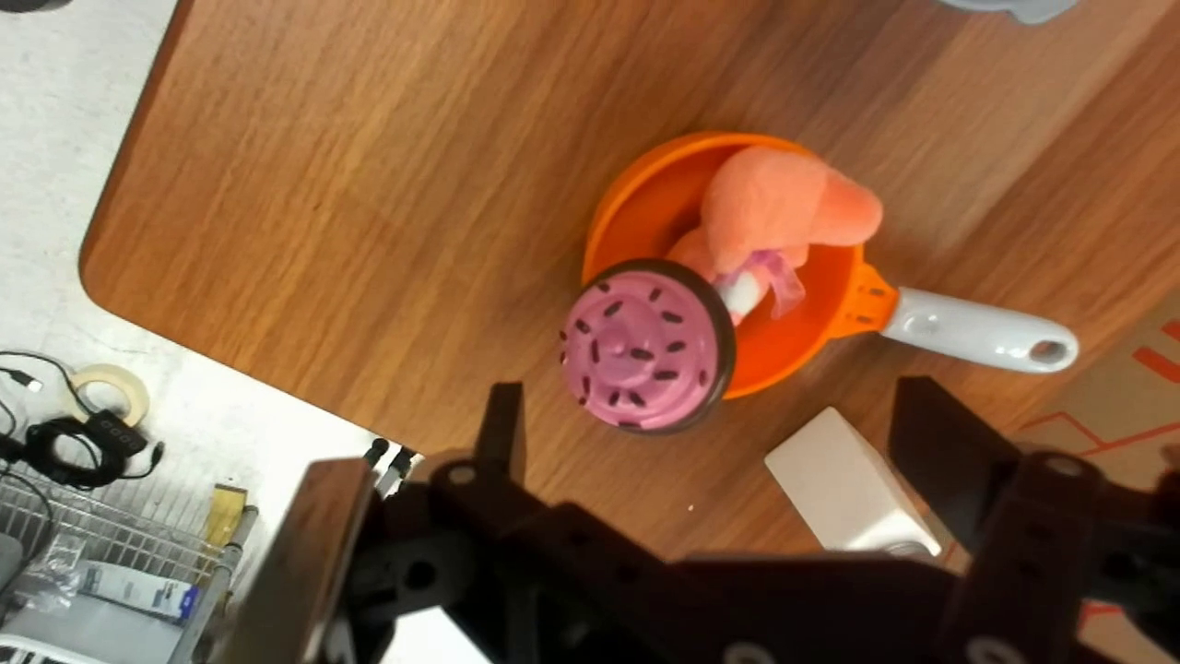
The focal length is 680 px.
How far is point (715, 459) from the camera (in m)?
0.278
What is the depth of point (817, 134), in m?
0.220
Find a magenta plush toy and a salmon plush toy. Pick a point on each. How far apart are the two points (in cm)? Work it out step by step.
Magenta plush toy: at (636, 346), depth ≈ 17.4 cm
Salmon plush toy: at (767, 207), depth ≈ 18.1 cm
Offset across the image ≈ 5.1 cm
Depth offset = 18.1 - 17.4 = 0.7 cm
Total distance = √(offset across the image² + depth offset²) = √(5.1² + 0.7²) = 5.1 cm
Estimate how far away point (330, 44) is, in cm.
19.6
